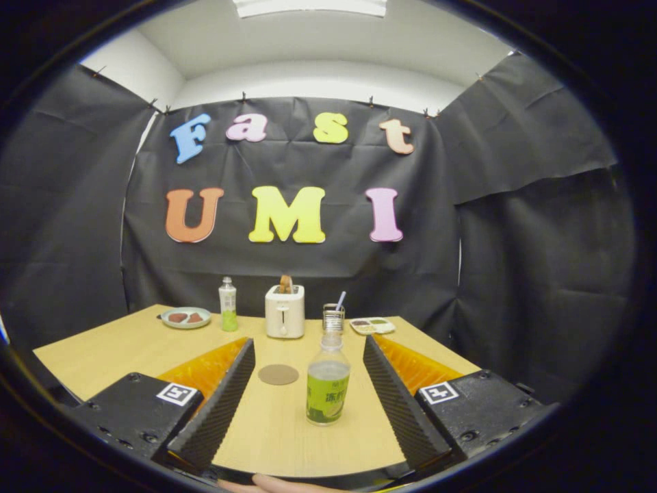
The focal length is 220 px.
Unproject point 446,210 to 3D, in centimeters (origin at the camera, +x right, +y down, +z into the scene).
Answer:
(61.6, -21.5, 101.5)

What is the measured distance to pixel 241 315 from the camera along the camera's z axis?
0.86 m

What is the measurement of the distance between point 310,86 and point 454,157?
1004 mm

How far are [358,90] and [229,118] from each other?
83.7cm

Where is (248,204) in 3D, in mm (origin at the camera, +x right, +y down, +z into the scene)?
(-357, -221, 936)

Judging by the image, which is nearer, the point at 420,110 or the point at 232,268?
the point at 232,268

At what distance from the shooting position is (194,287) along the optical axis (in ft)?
2.77

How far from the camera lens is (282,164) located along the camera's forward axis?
977 mm

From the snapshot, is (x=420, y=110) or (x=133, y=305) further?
(x=420, y=110)

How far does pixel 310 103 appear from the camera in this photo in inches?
40.31

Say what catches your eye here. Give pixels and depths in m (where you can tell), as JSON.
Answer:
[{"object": "clear bottle", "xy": [328, 380]}, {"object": "wooden table", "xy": [107, 356]}, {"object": "small tray", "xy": [372, 325], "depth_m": 0.742}, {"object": "round brown coaster", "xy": [278, 374], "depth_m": 0.401}, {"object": "white toaster", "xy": [285, 311], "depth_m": 0.629}, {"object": "metal mesh cup", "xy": [333, 318]}]

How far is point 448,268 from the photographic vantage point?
3.261 ft

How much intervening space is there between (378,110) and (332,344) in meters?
1.43

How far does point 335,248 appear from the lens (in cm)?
96.8

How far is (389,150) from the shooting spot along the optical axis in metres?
1.05

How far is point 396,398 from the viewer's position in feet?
0.24

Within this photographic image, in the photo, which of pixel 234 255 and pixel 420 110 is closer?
pixel 234 255

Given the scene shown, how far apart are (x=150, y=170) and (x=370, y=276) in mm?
1326
